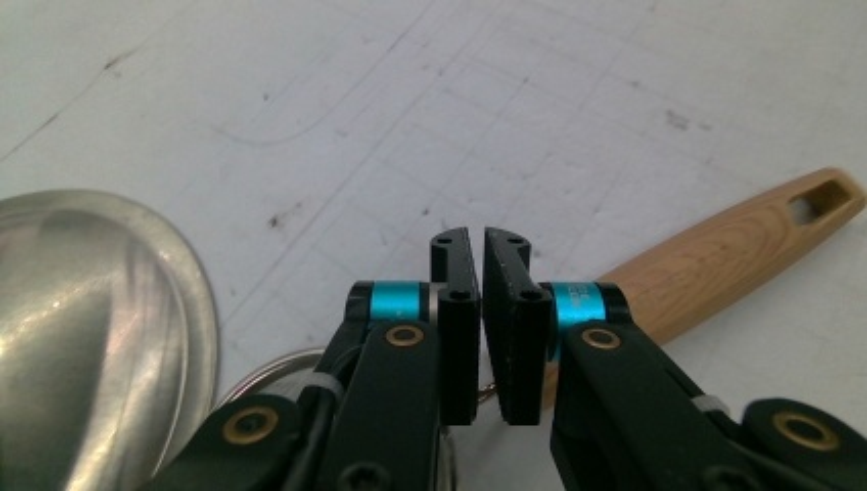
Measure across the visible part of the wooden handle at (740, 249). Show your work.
True size ≈ 2.2 cm
Edges: (720, 213), (760, 285)
Size in pixels = sqrt((760 - 720)^2 + (285 - 213)^2) = 82 px
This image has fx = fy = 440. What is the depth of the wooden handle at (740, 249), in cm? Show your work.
Depth = focal length * true size / size in pixels = 440 * 2.2 / 82 = 11.8 cm
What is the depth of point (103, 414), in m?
0.12
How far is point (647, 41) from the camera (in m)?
0.17
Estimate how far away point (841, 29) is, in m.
0.17
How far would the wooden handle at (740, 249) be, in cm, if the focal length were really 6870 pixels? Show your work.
Depth = focal length * true size / size in pixels = 6870 * 2.2 / 82 = 184.3 cm
